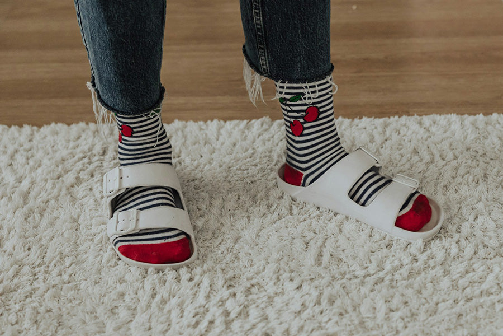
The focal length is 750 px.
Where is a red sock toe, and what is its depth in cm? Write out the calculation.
Position in the image: (158, 252)
Opposite edges: (119, 251), (190, 251)
Size in the image = 190 − 119 = 71 px
True size ≈ 9.5 cm
Depth = focal length × true size ÷ size in the image = 750 × 9.5 ÷ 71 = 100.4 cm
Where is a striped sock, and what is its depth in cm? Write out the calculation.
Position in the image: (328, 149)
Opposite edges: (275, 83), (418, 229)
Size in the image = √((418 − 275)² + (229 − 83)²) = 204 px
True size ≈ 28.8 cm
Depth = focal length × true size ÷ size in the image = 750 × 28.8 ÷ 204 = 105.9 cm
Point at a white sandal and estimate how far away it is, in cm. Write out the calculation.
Position in the image: (371, 213)
Opposite edges: (279, 169), (442, 221)
Size in the image = √((442 − 279)² + (221 − 169)²) = 171 px
True size ≈ 24.0 cm
Depth = focal length × true size ÷ size in the image = 750 × 24.0 ÷ 171 = 105.3 cm
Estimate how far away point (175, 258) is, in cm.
100.0
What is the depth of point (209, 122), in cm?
129.5
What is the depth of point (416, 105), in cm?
133.5
